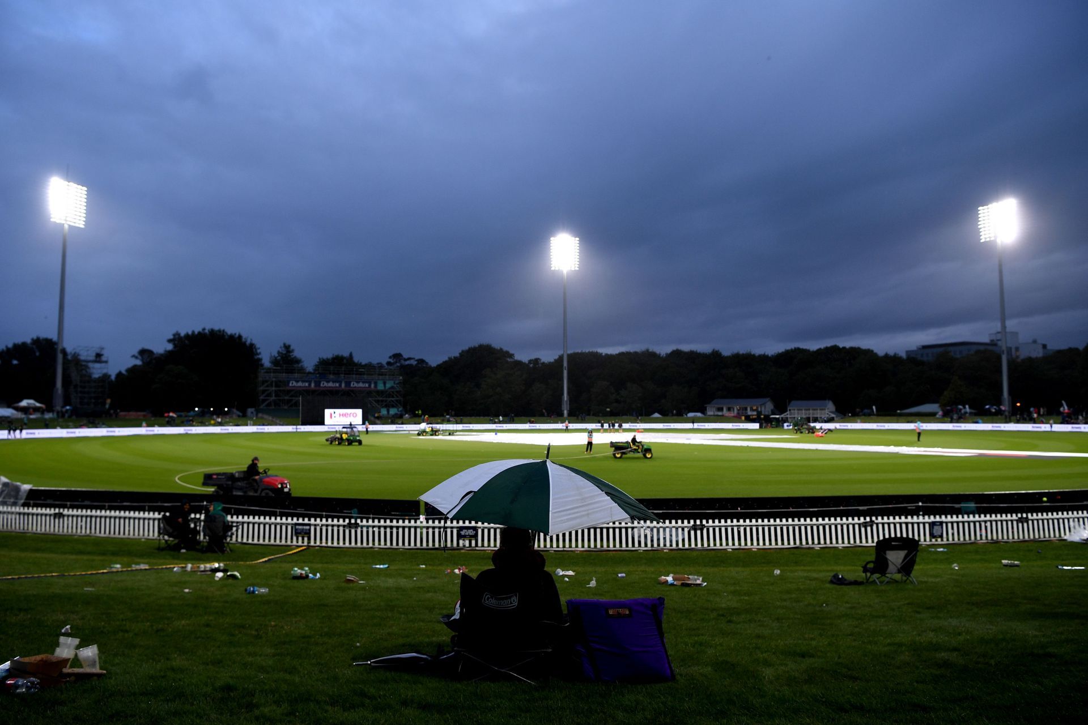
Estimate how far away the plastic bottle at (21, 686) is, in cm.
549.6
